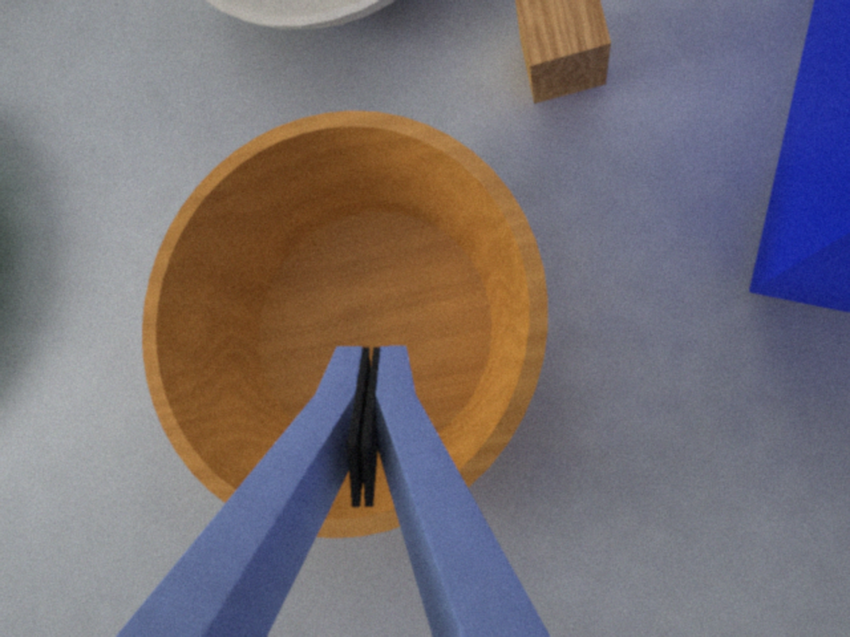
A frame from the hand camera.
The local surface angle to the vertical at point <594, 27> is 90 deg.
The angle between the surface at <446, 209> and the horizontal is 67 deg.
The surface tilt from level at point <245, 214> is 69 deg.
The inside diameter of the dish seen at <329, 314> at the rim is 10.6 cm.
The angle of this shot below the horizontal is 75 deg.
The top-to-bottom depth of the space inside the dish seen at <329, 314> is 3.5 cm.
